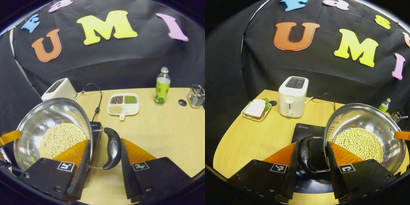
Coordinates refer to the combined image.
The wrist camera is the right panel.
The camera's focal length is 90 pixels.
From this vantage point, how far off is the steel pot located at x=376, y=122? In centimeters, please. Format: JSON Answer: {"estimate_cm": 21.3}
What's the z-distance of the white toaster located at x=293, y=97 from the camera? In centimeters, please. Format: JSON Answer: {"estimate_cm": 35.8}
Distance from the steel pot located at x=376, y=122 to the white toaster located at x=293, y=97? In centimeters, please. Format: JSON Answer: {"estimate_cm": 31.6}
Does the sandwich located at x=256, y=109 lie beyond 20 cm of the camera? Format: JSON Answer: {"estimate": true}
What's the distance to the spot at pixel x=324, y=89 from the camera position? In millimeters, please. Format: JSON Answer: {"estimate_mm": 680}
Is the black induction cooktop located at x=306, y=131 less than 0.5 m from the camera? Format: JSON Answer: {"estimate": true}
